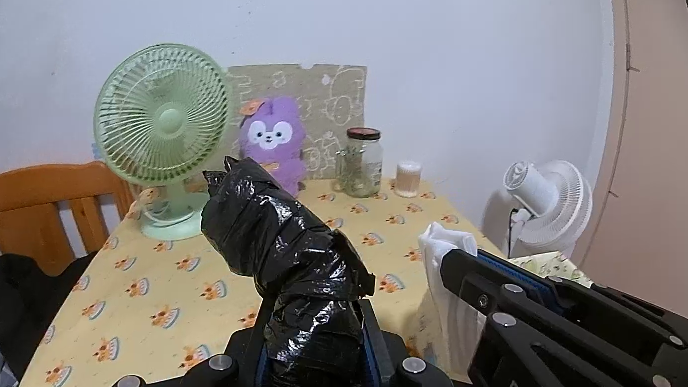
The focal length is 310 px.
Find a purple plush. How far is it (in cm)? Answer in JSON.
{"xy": [273, 134], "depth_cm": 59.4}
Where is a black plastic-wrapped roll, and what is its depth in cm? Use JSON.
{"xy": [303, 265], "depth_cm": 8.9}
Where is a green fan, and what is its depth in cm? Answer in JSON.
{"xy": [162, 110], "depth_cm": 35.8}
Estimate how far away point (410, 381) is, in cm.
6.7
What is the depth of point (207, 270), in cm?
42.3
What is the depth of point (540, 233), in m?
0.656
